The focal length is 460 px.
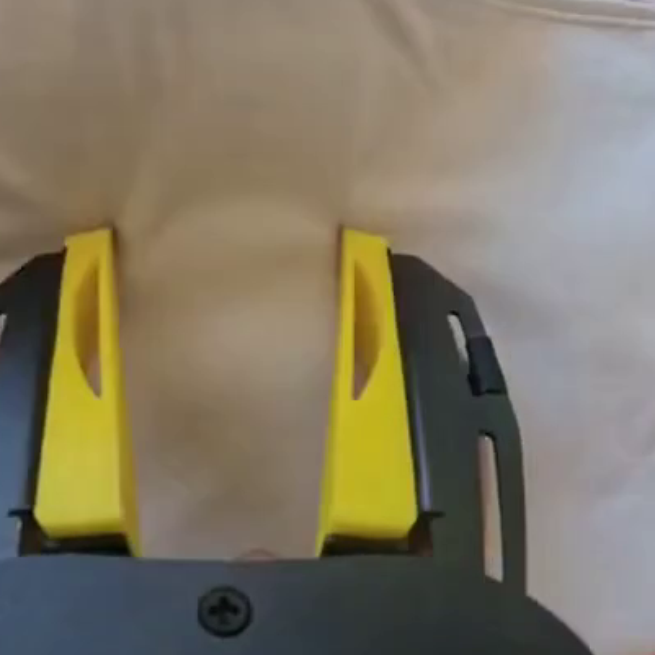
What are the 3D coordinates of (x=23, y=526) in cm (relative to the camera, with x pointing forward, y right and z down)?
(5.6, -4.3, 3.2)

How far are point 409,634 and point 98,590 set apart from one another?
1.47 inches

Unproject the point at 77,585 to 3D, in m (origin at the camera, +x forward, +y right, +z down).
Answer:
(0.045, -0.028, 0.032)

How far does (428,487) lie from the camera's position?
7.3 cm

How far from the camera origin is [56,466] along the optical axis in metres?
0.06

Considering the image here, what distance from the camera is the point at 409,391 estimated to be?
8.5cm

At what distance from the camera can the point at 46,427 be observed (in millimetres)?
67

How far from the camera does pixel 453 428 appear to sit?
3.19 inches

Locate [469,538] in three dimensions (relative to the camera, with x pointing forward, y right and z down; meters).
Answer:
(0.068, 0.023, 0.033)

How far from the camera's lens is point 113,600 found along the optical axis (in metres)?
0.04

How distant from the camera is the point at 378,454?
7.5 centimetres

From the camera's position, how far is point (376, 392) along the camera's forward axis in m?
0.08

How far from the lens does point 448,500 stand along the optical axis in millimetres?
72
